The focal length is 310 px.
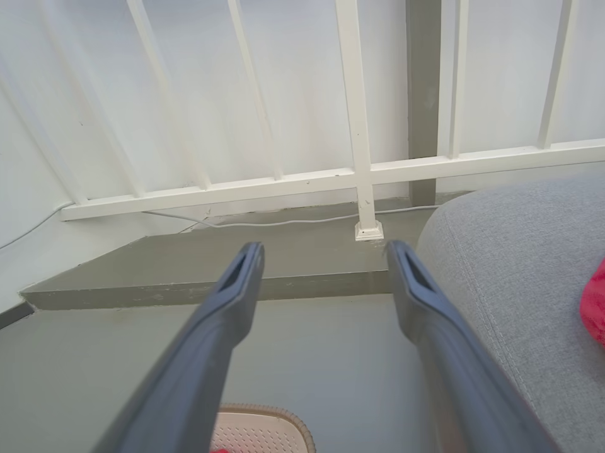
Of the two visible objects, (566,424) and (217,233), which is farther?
(217,233)

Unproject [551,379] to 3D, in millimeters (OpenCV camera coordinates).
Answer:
(171, 106, 200)

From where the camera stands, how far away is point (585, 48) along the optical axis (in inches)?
26.57

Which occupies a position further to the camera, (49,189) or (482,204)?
(49,189)

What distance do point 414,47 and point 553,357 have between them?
2.395ft

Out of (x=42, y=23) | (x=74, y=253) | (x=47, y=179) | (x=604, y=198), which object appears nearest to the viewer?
(x=604, y=198)

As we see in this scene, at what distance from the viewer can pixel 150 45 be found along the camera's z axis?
618 millimetres

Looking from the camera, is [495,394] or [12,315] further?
[12,315]

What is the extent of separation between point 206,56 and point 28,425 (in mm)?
951

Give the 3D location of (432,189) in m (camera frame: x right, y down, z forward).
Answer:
(0.379, -0.109, 0.887)

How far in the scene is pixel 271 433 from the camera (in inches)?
16.78

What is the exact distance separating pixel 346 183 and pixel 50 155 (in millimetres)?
761

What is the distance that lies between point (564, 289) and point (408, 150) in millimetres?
691

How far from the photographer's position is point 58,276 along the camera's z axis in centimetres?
93.0

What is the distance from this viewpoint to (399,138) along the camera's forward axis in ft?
2.945

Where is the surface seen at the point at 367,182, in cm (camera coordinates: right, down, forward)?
(15.3, -10.1, 71.4)

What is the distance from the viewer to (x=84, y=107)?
31.75 inches

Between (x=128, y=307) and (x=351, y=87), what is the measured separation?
803mm

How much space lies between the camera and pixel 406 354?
1.914 ft

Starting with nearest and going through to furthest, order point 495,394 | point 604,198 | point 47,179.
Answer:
point 495,394 → point 604,198 → point 47,179

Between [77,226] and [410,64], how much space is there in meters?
1.022

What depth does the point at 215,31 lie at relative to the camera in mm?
803

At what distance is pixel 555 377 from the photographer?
19.9 cm
